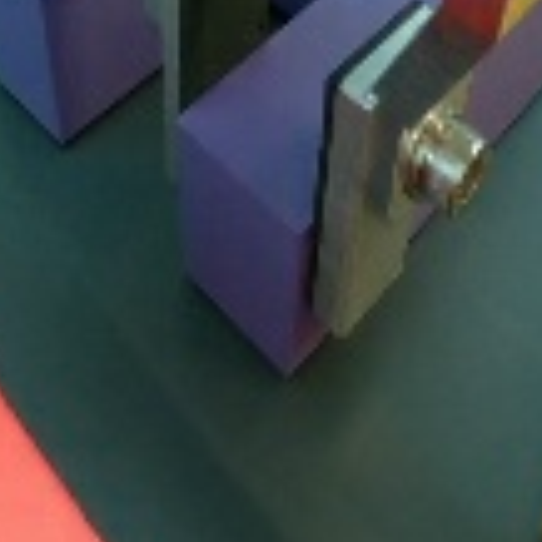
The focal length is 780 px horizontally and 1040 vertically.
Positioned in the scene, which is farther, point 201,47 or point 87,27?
point 87,27

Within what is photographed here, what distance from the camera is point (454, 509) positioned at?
13.9 centimetres

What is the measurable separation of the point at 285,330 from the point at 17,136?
0.078 m

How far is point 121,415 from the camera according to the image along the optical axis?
145 millimetres

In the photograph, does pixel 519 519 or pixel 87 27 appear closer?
pixel 519 519

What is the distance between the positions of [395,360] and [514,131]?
0.204 feet

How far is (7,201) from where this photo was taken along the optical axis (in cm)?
17.1

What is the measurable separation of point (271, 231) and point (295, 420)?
0.088 feet

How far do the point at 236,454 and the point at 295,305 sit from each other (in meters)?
0.024

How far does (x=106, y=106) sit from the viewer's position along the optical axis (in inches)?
7.35

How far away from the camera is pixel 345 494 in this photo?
13.9 cm

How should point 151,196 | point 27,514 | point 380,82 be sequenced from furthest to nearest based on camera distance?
point 151,196, point 380,82, point 27,514

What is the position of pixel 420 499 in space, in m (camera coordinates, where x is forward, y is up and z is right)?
(0.139, -0.031, 0.027)

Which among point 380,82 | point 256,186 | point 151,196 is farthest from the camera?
point 151,196

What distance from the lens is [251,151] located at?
149 millimetres

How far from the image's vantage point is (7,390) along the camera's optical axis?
0.146m

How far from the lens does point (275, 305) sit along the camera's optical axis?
5.84 inches

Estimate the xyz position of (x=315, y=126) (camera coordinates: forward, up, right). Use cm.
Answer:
(15.3, 2.0, 0.8)

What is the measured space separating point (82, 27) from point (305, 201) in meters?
0.071

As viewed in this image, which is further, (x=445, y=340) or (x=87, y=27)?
(x=87, y=27)

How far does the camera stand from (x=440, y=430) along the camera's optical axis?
0.147 metres

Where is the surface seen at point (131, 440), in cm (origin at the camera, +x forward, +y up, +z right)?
(14.2, -2.4, -2.6)

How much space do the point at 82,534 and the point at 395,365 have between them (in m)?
0.091
